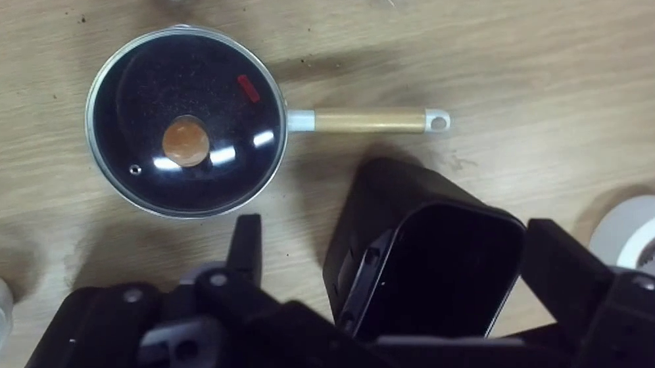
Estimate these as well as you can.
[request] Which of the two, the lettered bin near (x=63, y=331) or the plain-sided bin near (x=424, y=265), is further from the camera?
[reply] the plain-sided bin
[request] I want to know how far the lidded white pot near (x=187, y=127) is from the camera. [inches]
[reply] 14.1 inches
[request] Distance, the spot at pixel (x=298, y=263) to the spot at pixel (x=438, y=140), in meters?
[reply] 0.218 meters
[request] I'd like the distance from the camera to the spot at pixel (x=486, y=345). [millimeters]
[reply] 98 millimeters
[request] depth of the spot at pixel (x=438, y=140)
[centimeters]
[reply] 55.6 centimeters
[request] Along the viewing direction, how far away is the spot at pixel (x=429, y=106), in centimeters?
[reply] 53.5 centimeters
